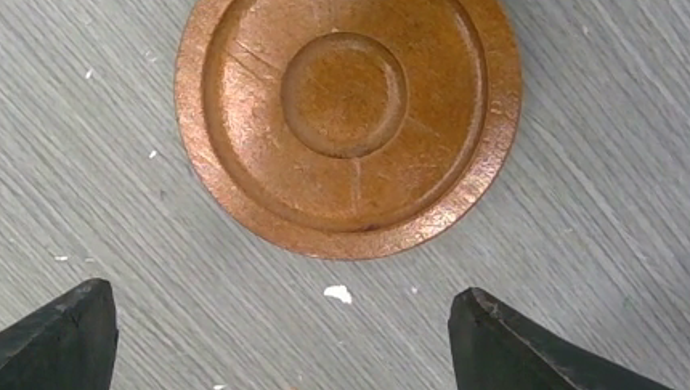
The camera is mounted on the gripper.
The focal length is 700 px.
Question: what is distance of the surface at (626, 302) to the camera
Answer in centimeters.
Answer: It's roughly 24.8 cm from the lens.

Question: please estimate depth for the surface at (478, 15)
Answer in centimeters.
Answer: Roughly 21.1 cm.

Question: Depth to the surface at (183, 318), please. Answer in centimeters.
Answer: I'd estimate 26.0 cm.

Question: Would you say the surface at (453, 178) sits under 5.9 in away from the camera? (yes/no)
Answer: no

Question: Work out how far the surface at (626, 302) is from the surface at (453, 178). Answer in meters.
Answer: 0.079 m or so.

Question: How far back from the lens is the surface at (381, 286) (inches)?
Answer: 9.9 in from the camera.

